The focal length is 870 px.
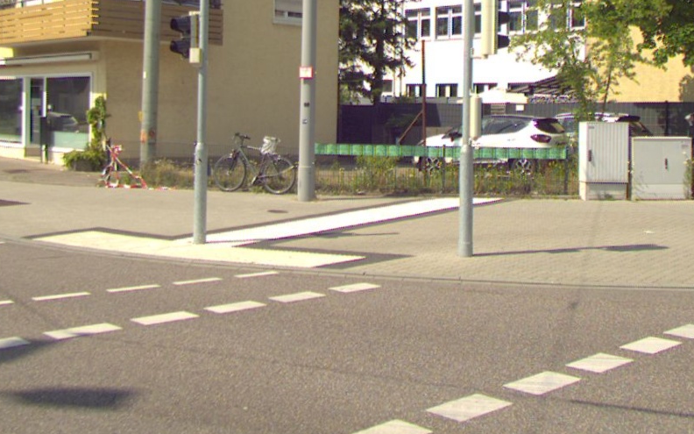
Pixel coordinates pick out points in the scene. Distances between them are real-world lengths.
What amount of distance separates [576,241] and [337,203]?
4.84 metres

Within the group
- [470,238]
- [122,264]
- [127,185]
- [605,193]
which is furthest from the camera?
[127,185]

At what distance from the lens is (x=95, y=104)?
916 inches

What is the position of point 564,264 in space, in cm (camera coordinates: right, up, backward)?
(236, -48, -971)

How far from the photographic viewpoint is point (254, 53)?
26.5 meters

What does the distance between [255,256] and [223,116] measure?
649 inches

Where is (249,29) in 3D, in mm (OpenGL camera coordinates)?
(-3029, 5542, -26282)

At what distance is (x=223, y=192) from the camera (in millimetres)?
16878

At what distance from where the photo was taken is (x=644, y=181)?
16.3 metres

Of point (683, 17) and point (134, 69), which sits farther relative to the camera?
point (134, 69)

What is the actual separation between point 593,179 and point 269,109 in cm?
1327

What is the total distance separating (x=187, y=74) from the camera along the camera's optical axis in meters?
24.8

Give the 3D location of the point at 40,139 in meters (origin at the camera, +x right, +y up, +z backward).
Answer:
(-9.04, 2.18, -25.16)

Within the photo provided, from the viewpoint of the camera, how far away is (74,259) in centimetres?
977

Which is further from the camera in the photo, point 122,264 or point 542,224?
point 542,224

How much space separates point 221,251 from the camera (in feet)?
34.1

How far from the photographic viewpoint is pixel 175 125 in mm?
24763

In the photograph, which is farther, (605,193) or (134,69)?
(134,69)

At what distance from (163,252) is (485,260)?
3757 millimetres

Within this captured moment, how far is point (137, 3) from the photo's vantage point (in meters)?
22.2

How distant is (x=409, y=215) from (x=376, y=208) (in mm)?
941

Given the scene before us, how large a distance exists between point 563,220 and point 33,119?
17.6 m

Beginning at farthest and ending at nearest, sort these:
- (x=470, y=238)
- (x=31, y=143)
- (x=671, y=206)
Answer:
(x=31, y=143) > (x=671, y=206) > (x=470, y=238)
